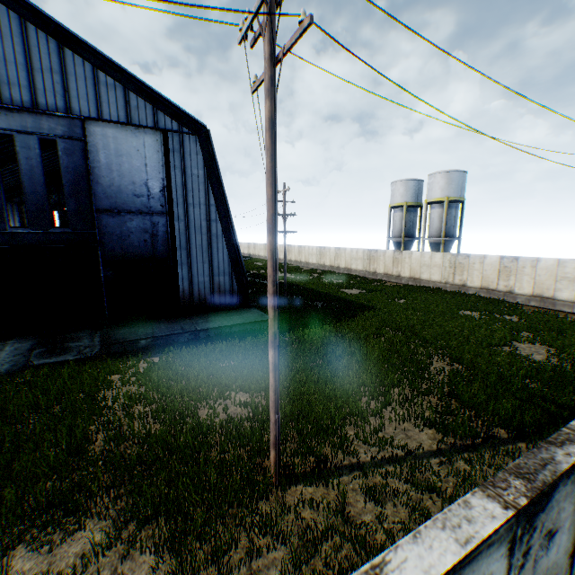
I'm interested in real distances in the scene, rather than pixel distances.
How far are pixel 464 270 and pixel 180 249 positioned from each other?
2414 centimetres

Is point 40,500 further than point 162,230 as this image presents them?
No

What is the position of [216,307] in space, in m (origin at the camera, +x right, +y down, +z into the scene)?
(-4.60, 1.32, 18.77)

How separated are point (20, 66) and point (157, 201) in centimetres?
766

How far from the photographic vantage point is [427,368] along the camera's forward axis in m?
11.4

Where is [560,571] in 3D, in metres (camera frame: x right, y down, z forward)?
(2.29, 2.39, 2.42)

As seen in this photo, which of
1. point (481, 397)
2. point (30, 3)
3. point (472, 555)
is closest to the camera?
point (472, 555)

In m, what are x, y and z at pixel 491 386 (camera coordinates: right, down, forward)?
(7.01, 3.40, 9.86)

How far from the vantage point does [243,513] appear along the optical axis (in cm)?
576

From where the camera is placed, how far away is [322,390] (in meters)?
9.88

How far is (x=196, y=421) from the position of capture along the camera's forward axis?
7879 mm

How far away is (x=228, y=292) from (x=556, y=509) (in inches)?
706

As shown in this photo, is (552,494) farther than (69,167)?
No

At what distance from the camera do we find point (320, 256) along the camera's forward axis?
151 ft

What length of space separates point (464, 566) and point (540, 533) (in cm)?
99

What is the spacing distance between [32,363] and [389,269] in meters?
31.8

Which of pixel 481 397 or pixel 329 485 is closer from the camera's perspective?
pixel 329 485

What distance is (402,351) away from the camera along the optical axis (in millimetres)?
12570

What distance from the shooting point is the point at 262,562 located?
4.89 metres

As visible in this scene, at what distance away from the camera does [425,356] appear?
1229cm

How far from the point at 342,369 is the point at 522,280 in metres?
20.0

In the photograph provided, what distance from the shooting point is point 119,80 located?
14.6 meters

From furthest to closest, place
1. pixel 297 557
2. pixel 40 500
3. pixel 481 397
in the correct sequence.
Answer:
1. pixel 481 397
2. pixel 40 500
3. pixel 297 557
